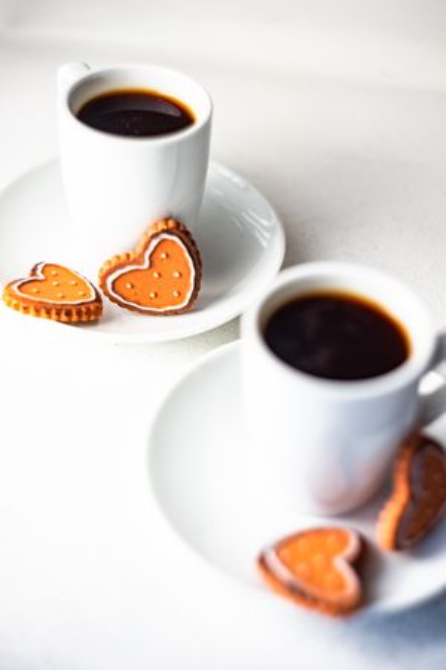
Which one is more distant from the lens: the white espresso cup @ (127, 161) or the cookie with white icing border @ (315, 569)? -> white espresso cup
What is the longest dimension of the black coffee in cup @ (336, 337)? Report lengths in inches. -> 2.0
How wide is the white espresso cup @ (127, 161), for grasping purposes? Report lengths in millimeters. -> 62
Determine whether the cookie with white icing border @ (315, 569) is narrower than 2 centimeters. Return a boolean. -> False
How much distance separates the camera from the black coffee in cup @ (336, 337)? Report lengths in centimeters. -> 59.1
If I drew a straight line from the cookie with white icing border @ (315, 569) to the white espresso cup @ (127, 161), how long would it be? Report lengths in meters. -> 0.205
